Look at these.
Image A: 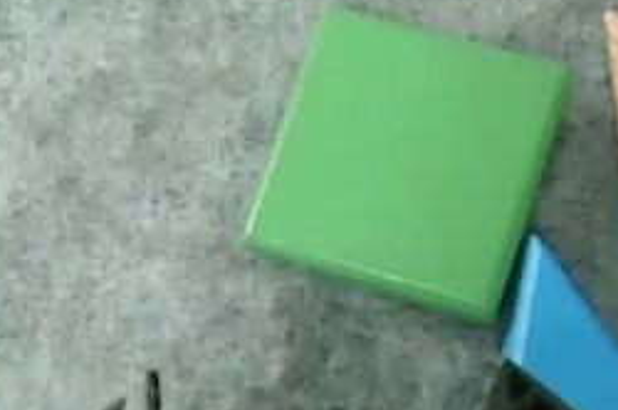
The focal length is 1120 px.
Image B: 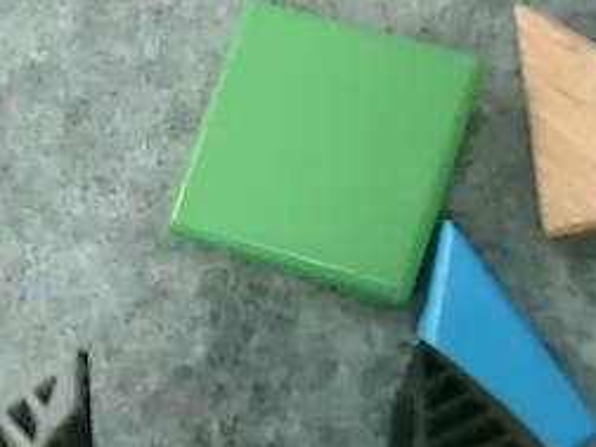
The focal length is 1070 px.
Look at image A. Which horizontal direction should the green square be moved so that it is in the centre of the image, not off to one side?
left
